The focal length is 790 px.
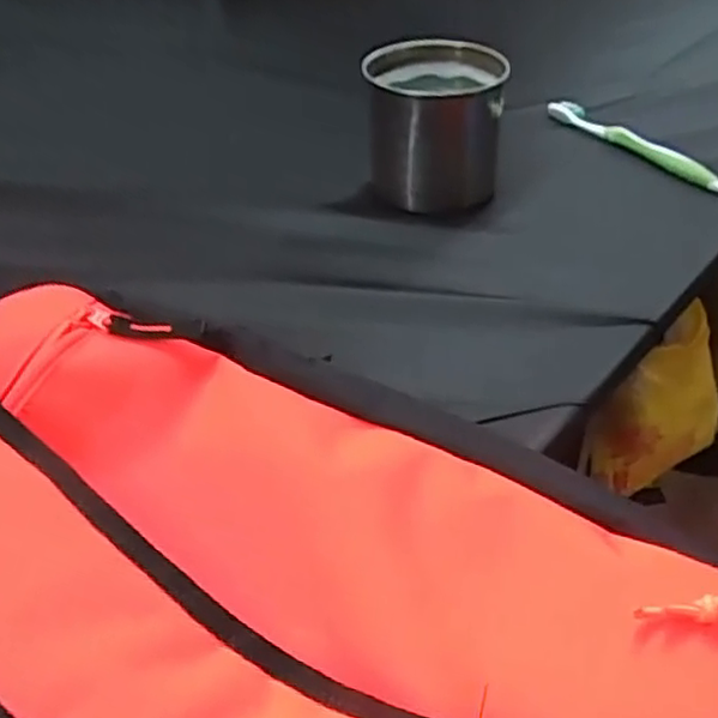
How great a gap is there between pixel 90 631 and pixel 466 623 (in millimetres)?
139

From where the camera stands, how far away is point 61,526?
0.955 feet

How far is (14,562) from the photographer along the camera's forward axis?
0.282m

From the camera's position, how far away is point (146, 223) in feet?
1.857

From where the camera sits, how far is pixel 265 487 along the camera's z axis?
13.66 inches

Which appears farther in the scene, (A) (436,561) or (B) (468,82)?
(B) (468,82)

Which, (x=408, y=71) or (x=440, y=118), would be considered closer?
(x=440, y=118)

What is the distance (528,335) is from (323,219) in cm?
19.2

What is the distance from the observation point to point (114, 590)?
10.99 inches

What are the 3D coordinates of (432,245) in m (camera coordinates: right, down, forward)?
(0.051, -0.078, 0.543)

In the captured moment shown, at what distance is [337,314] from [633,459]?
426mm

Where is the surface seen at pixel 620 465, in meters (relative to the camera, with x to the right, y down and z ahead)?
(0.262, 0.107, 0.777)

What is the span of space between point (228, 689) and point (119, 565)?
0.196 ft

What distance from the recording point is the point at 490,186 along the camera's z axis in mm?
584

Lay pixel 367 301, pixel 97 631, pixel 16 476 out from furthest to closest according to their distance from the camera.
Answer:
1. pixel 367 301
2. pixel 16 476
3. pixel 97 631

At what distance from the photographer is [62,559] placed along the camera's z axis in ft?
0.931

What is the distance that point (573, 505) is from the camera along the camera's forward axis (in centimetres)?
34.8

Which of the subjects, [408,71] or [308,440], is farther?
[408,71]

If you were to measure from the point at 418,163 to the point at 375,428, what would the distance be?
0.256 meters

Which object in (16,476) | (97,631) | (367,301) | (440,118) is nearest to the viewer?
(97,631)

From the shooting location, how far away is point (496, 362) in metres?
0.456

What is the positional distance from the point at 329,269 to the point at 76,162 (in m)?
0.435

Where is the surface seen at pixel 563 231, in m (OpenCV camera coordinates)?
(0.150, -0.093, 0.573)
